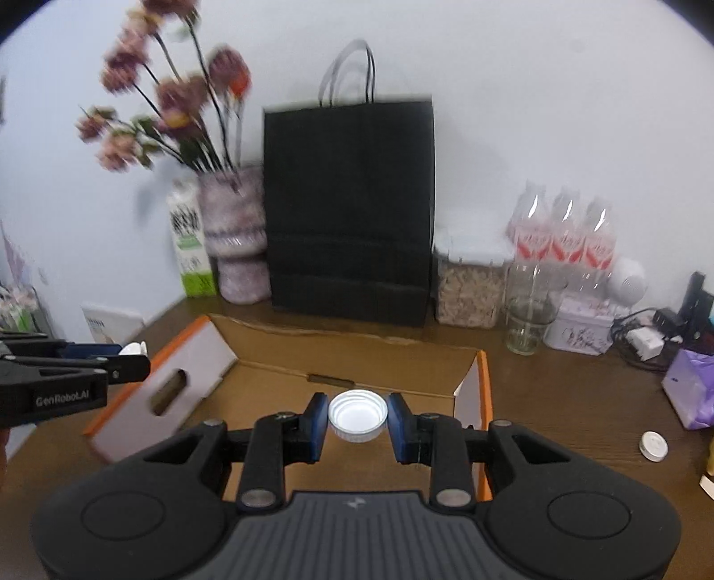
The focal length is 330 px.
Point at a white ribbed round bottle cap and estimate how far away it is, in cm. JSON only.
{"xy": [358, 412], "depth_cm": 13.0}
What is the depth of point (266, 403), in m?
0.360
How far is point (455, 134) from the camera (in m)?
0.446
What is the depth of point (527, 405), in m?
0.344
